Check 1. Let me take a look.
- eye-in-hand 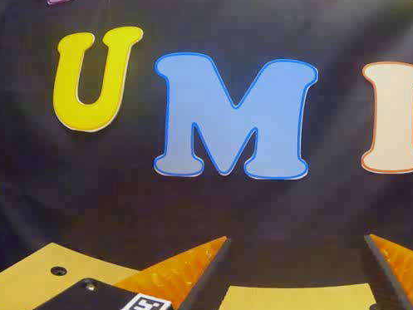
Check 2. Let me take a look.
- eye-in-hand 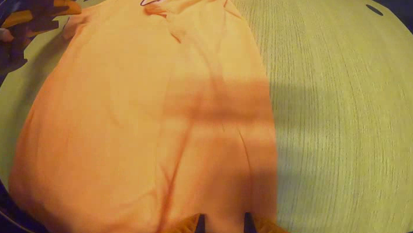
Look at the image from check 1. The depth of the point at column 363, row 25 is 44.7 centimetres.
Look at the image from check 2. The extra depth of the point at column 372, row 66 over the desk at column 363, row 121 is 2.9 centimetres.
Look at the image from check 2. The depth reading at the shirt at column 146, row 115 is 16.2 centimetres.
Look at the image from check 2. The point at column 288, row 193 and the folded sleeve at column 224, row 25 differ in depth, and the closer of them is the point at column 288, row 193.
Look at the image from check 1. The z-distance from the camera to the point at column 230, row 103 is 55.3 centimetres.
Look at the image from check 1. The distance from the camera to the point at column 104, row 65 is 61.2 centimetres.
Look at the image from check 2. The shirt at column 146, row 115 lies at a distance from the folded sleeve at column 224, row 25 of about 14.9 centimetres.
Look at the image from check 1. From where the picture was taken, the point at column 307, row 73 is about 50.7 centimetres away.
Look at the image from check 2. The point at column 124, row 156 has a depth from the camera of 14.7 centimetres.
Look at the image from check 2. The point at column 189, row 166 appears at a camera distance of 14.0 centimetres.
